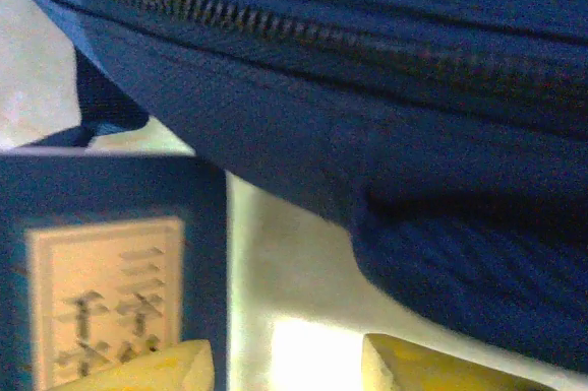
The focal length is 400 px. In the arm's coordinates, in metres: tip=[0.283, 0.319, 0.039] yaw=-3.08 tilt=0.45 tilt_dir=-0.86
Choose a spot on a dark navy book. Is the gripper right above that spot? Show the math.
Dark navy book: at (89, 255)
Where the gripper would land: (310, 314)
Offset right in the image ≈ -0.033 m
Offset up in the image ≈ 0.028 m
Image right, in the arm's axes = (cos(yaw), sin(yaw)) = (cos(-3.08), sin(-3.08)) = (-0.998, -0.062)
Image up, in the arm's axes = (-sin(yaw), cos(yaw)) = (0.062, -0.998)
Move = offset right × image right + offset up × image up = -0.033 × (-0.998, -0.062) + 0.028 × (0.062, -0.998) = (0.035, -0.026) m
Target = tip + move = (0.283, 0.319) + (0.035, -0.026) = (0.318, 0.293) m
Distance to move = √(0.035² + (-0.026)²) = 0.044 m
Lined up (within 0.02 m)? 0.044 ≥ 0.02, so no
